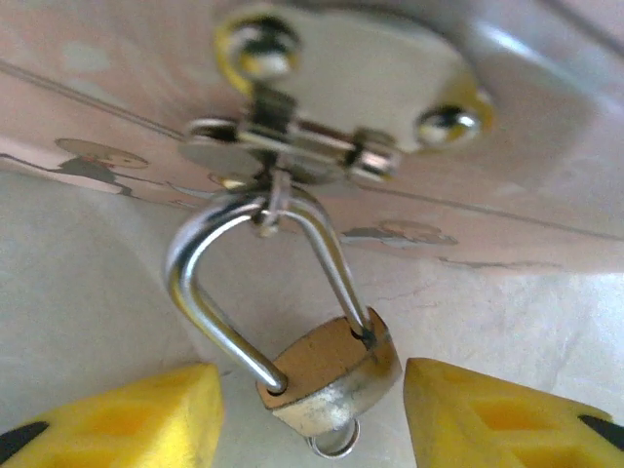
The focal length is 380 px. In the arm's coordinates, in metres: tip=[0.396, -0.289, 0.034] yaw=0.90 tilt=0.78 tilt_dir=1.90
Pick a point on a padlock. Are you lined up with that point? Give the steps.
Padlock: pixel (331, 375)
Going straight down, the gripper lands at: (309, 380)
Gap right in the image ≈ -0.003 m
Gap up in the image ≈ 0.004 m
Image right, in the arm's axes = (cos(yaw), sin(yaw)) = (cos(0.90), sin(0.90)) = (0.622, 0.783)
Image up, in the arm's axes = (-sin(yaw), cos(yaw)) = (-0.783, 0.622)
Move = gap right × image right + gap up × image up = -0.003 × (0.622, 0.783) + 0.004 × (-0.783, 0.622) = (-0.005, 0.000) m
Goal = tip + move = (0.396, -0.289) + (-0.005, 0.000) = (0.391, -0.289) m
Distance to move = √((-0.005)² + 0.000²) = 0.005 m
Lined up (within 0.02 m)? 0.005 < 0.02, so yes
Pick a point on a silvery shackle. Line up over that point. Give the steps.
Silvery shackle: pixel (195, 302)
Going straight down, the gripper lands at: (309, 380)
Gap right in the image ≈ -0.033 m
Gap up in the image ≈ 0.019 m
Image right, in the arm's axes = (cos(yaw), sin(yaw)) = (cos(0.90), sin(0.90)) = (0.622, 0.783)
Image up, in the arm's axes = (-sin(yaw), cos(yaw)) = (-0.783, 0.622)
Move = gap right × image right + gap up × image up = -0.033 × (0.622, 0.783) + 0.019 × (-0.783, 0.622) = (-0.035, -0.014) m
Goal = tip + move = (0.396, -0.289) + (-0.035, -0.014) = (0.361, -0.303) m
Distance to move = √((-0.035)² + (-0.014)²) = 0.038 m
Already lined up (within 0.02 m)? 0.038 ≥ 0.02, so no
